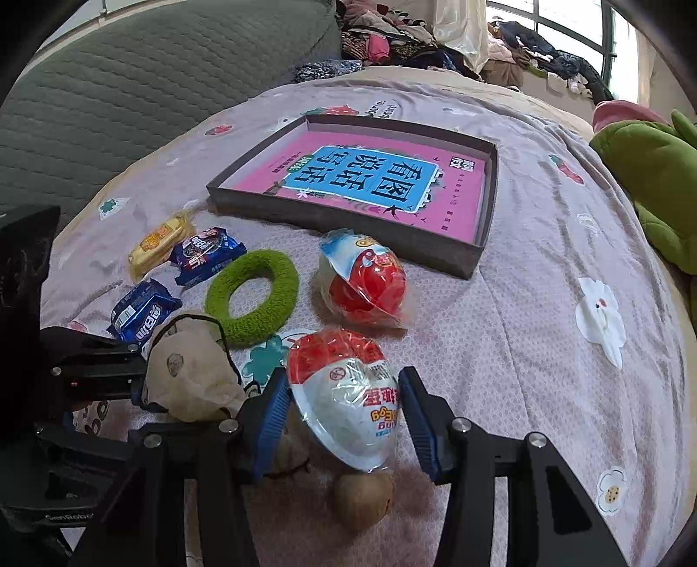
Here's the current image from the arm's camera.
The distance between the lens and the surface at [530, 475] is 0.05 m.
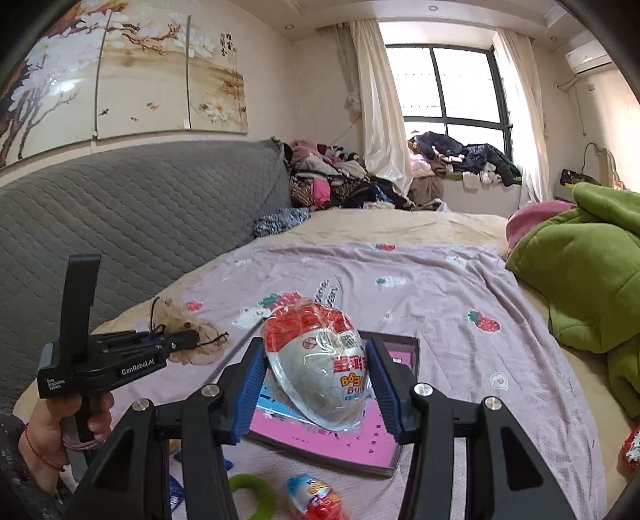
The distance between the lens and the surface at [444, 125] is 2.39 m.
